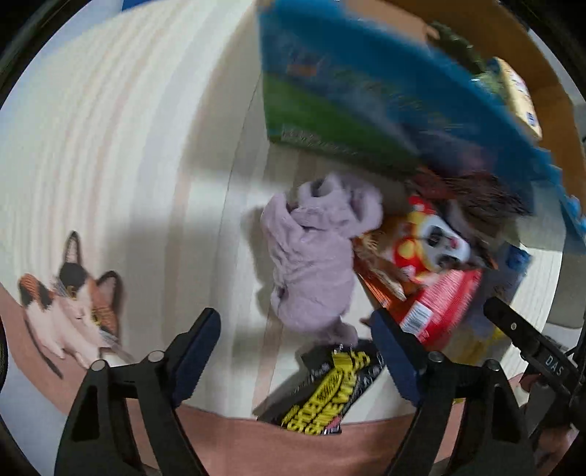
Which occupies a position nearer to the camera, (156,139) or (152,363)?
(152,363)

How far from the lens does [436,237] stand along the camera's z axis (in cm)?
10.4

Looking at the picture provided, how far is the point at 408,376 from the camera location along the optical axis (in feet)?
0.201

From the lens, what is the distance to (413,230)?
0.112 m

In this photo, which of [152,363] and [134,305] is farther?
[134,305]

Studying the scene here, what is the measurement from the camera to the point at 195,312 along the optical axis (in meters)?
0.140

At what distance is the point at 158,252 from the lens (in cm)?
13.4

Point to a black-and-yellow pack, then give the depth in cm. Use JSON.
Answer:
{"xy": [330, 388], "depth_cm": 14.7}

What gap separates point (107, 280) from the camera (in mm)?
131

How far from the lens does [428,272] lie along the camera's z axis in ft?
0.365

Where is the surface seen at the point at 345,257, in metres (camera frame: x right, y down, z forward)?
(0.027, 0.005, 0.116)

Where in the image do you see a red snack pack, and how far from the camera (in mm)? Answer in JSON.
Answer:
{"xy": [444, 305], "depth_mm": 130}

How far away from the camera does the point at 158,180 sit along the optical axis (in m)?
0.128

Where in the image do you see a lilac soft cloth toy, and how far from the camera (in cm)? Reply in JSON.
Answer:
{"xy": [314, 256], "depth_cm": 11.2}

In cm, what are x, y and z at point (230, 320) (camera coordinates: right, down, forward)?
(-4.3, 4.9, 14.3)

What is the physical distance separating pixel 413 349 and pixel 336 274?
0.189 ft

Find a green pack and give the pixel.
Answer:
(454, 40)

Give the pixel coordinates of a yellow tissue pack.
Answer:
(519, 99)

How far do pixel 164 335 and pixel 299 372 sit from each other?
0.349 ft

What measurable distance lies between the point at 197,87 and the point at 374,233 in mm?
165

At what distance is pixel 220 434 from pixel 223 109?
28.0cm

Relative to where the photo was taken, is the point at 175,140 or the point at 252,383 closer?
the point at 175,140
